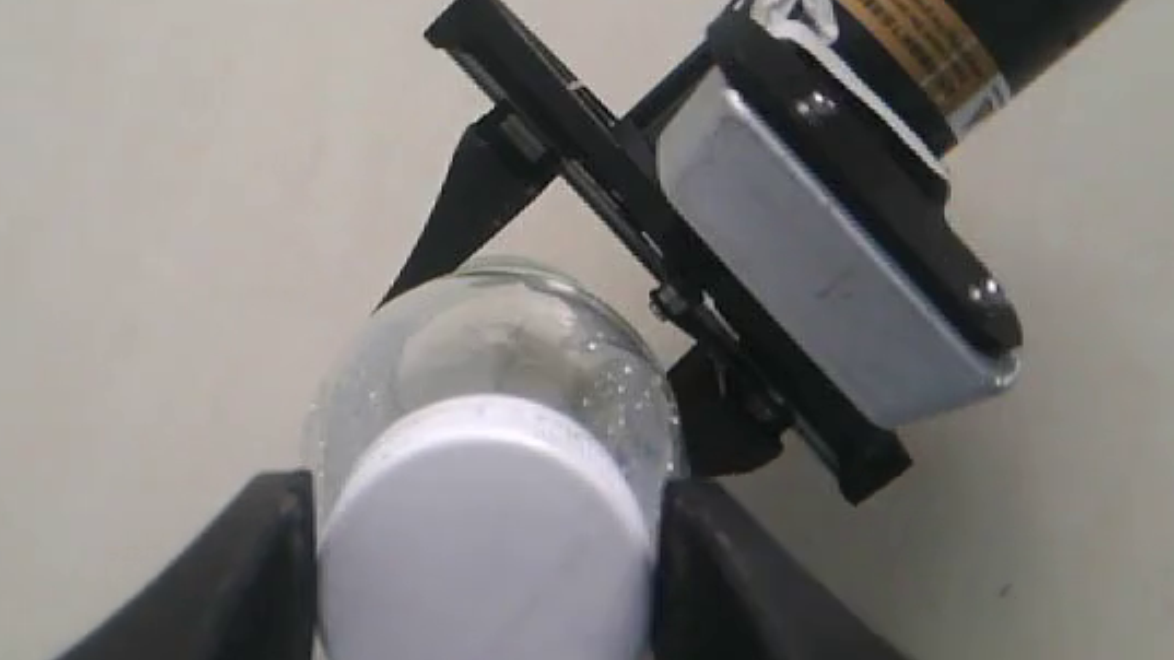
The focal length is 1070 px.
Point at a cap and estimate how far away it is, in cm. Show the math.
Pixel: (486, 549)
Opposite edges: (320, 579), (650, 579)
Apparent span = 650 − 320 = 330 px
True span ≈ 3.3 cm
Distance from the camera = focal length × true span / apparent span = 1070 × 3.3 / 330 = 10.7 cm
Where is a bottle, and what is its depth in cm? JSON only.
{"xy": [492, 438], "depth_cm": 10.9}
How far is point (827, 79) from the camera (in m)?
0.20
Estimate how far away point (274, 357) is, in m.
0.35
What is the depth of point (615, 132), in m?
0.26
